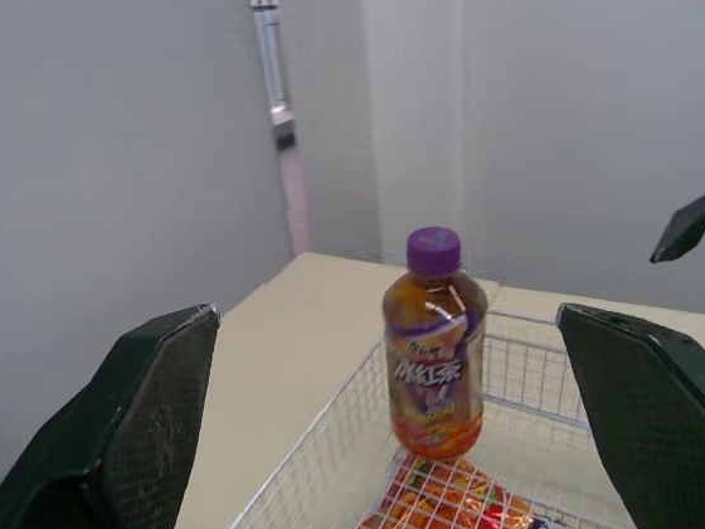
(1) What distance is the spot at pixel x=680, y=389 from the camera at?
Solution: Approximately 2.6in
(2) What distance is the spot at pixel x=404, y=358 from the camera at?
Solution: Approximately 11.2in
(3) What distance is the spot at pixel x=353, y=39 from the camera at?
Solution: Approximately 32.2in
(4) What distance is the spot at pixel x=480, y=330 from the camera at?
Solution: Approximately 10.8in
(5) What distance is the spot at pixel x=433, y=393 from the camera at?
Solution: Approximately 11.3in
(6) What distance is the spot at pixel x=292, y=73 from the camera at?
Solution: Approximately 36.0in
